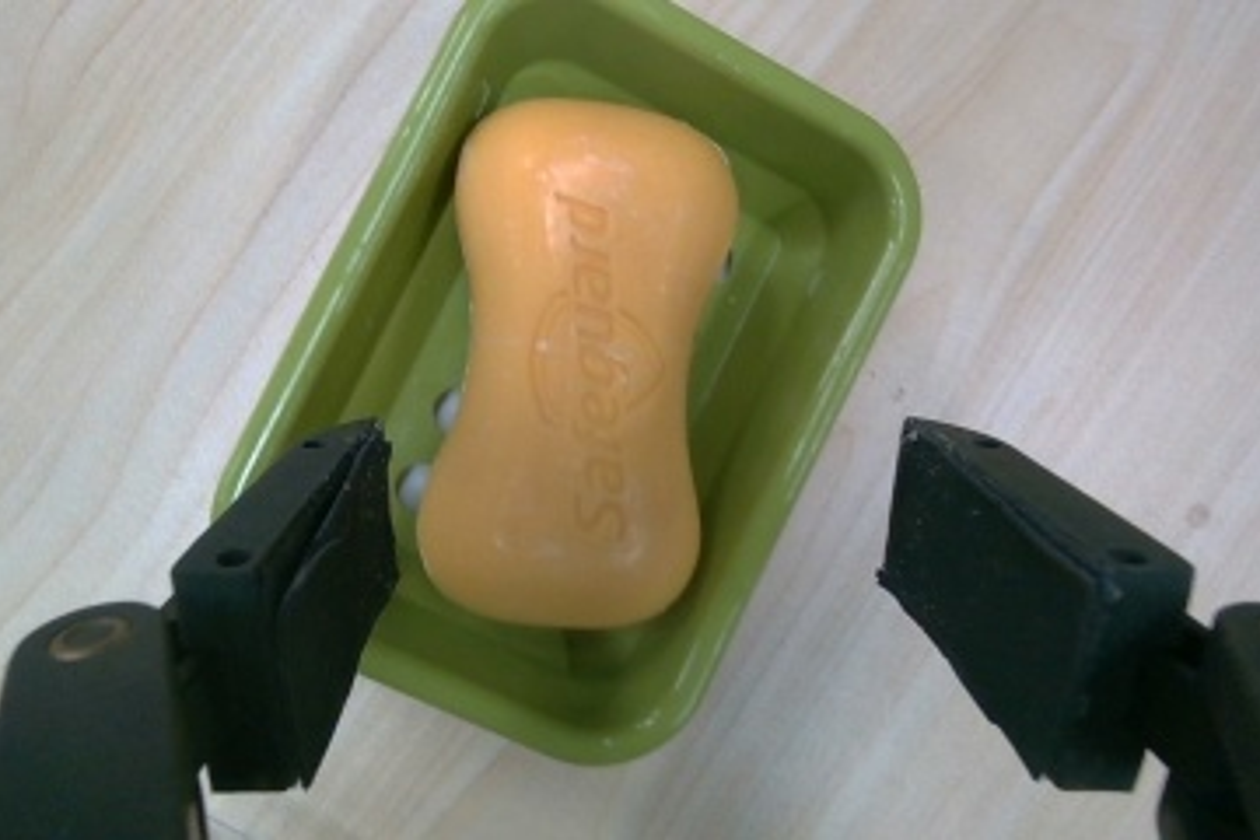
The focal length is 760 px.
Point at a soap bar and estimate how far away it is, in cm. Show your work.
Location: (579, 358)
Endpoints: (547, 623), (607, 102)
Apparent span = sqrt((607 - 547)^2 + (623 - 102)^2) = 524 px
Real span ≈ 8.9 cm
Distance from the camera = focal length * real span / apparent span = 760 * 8.9 / 524 = 12.9 cm
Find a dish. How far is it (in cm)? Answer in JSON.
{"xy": [848, 194], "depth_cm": 14.5}
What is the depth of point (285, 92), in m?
0.158
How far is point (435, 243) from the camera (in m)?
0.148
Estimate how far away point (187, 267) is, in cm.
15.7
